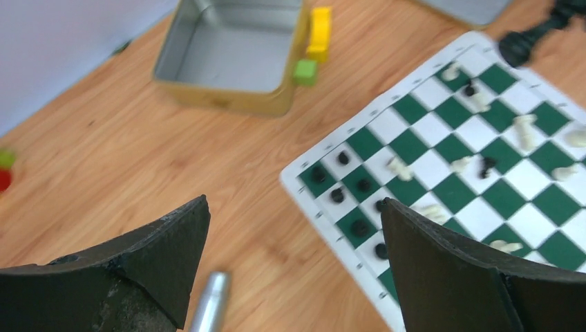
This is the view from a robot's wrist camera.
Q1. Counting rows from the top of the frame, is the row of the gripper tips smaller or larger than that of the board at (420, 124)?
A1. The row number is larger for the gripper tips.

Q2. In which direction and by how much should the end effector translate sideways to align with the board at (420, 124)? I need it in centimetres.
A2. 15.3 centimetres to the right, approximately.

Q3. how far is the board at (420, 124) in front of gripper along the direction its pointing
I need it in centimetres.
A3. Roughly 19.6 centimetres ahead of the tips.

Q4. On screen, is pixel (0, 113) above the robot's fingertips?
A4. Yes.

